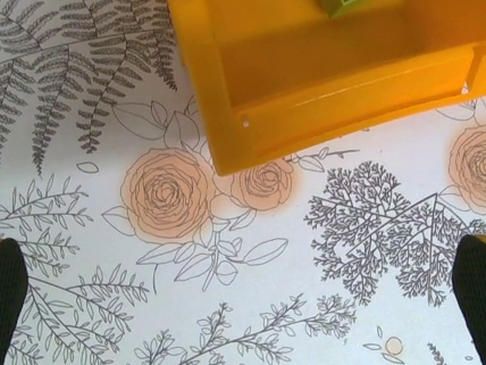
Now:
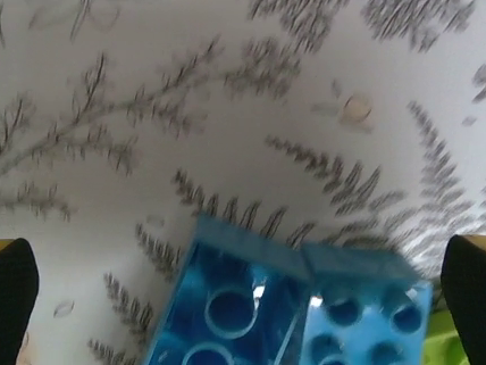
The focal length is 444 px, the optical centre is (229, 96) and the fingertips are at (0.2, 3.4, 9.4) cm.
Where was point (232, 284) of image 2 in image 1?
out of view
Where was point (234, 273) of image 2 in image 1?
out of view
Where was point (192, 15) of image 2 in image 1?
[285, 277]
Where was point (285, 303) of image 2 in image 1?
out of view
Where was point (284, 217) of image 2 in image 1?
out of view
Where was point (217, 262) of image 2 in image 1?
out of view
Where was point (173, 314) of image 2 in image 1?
out of view
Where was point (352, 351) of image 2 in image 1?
out of view
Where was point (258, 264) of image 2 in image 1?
out of view
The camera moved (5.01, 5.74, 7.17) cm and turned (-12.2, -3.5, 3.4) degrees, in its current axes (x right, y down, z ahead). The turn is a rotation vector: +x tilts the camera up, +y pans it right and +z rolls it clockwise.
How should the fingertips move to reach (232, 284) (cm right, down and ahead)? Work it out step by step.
In image 1: out of view, so can't triangulate
Estimated depth ≈ 11.0 cm
Right of the camera = (x − centre x) × depth ÷ focal length = (232 − 229) × 11.0 ÷ 444 = 0.1 cm
Down from the camera = (y − centre y) × depth ÷ focal length = (284 − 96) × 11.0 ÷ 444 = 4.7 cm
From the fingertips = (right, down, depth) − fingertips = (0.1, 4.7, 11.0) − (0.2, 3.4, 9.4) = (-0.1, 1.3, 1.6) cm
Would the fingertips close on that exact spot? no
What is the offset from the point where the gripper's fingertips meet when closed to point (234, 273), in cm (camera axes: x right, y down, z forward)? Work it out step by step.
In image 1: out of view, so can't triangulate
Estimated depth ≈ 11.2 cm
Right of the camera = (x − centre x) × depth ÷ focal length = (234 − 229) × 11.2 ÷ 444 = 0.1 cm
Down from the camera = (y − centre y) × depth ÷ focal length = (273 − 96) × 11.2 ÷ 444 = 4.5 cm
From the fingertips = (right, down, depth) − fingertips = (0.1, 4.5, 11.2) − (0.2, 3.4, 9.4) = (-0.1, 1.1, 1.8) cm
Would the fingertips close on that exact spot? maybe
